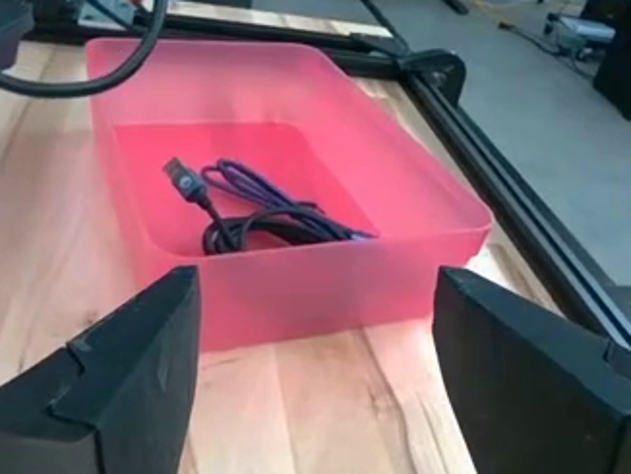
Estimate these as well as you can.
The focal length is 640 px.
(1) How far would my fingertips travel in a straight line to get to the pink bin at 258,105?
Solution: 43.2cm
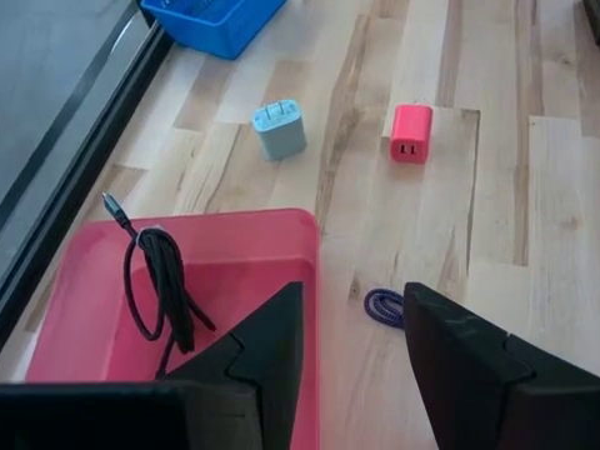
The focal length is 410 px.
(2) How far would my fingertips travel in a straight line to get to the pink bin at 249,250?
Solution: 23.2cm
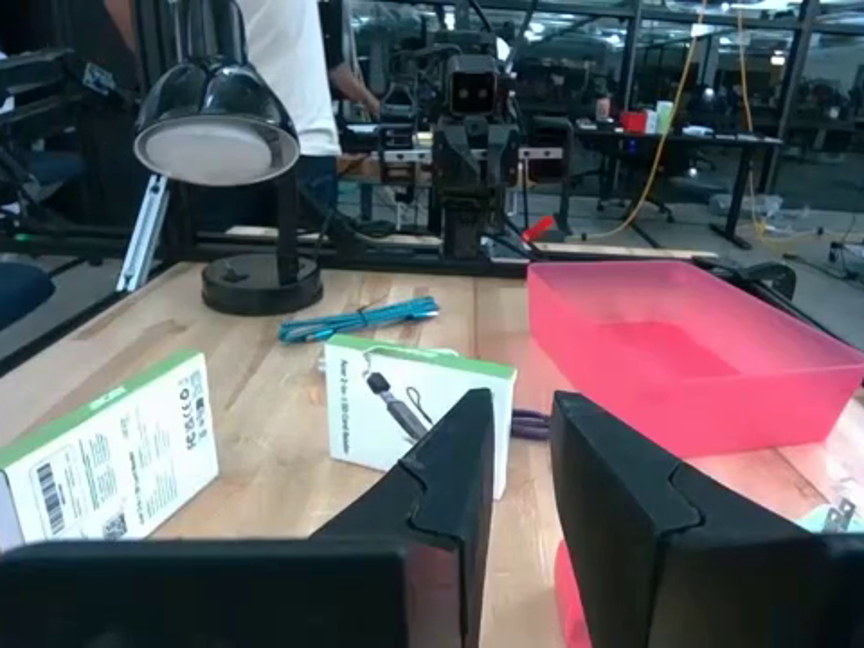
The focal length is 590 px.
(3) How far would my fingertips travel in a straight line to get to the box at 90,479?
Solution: 25.3cm
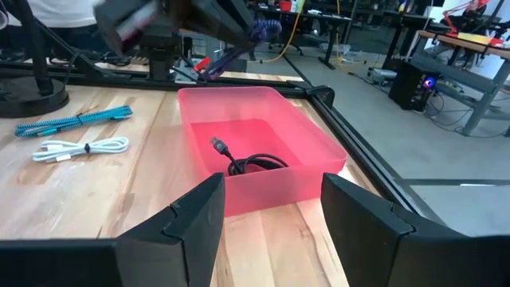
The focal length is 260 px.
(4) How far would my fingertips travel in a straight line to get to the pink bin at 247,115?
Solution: 43.2cm
